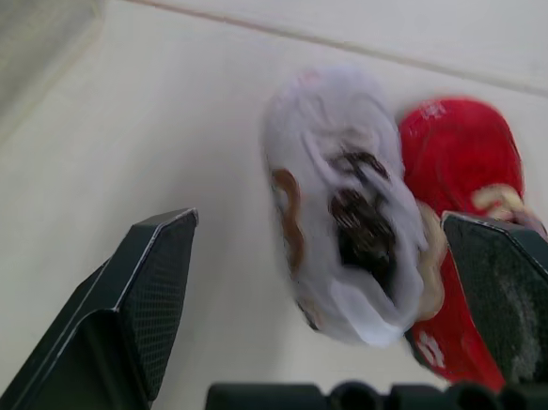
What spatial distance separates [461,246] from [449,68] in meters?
0.150

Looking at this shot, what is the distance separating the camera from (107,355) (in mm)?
62

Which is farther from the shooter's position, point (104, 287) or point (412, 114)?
point (412, 114)

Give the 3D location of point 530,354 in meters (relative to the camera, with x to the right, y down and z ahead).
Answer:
(0.047, 0.028, 0.065)

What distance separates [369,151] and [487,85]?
0.336ft

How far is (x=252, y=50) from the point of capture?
19.7 centimetres

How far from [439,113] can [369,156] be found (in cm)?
5.4

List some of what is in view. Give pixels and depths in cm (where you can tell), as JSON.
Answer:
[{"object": "red shoe", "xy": [458, 159], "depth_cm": 16.3}, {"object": "white shoe", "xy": [345, 235]}]

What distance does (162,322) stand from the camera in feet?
0.243

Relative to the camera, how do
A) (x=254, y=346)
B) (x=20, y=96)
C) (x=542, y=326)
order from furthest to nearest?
(x=20, y=96)
(x=254, y=346)
(x=542, y=326)

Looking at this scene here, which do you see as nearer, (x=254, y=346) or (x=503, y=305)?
(x=503, y=305)

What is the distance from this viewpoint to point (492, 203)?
15.0 centimetres

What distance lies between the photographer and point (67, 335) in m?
0.057

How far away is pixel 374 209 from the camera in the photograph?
131mm

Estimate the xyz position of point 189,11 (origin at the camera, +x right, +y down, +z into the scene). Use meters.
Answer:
(-0.048, -0.110, 0.209)

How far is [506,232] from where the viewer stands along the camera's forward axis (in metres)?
0.074

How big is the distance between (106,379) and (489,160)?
171mm

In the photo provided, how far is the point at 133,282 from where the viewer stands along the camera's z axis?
64 mm
